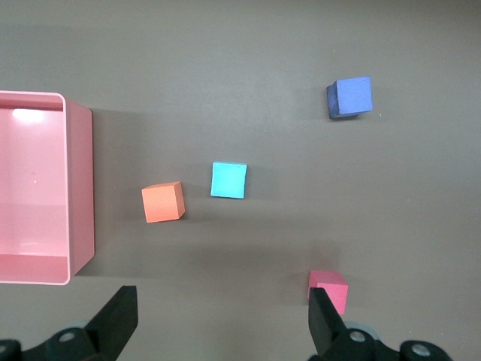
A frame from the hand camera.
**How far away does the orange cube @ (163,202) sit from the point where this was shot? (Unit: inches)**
Estimated at 20.4 in.

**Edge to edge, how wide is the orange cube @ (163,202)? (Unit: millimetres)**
Something like 73 mm.

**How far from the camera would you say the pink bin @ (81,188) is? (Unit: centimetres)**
About 52.6 cm from the camera.

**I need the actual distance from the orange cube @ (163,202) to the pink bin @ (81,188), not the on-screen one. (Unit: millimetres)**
About 154 mm apart.

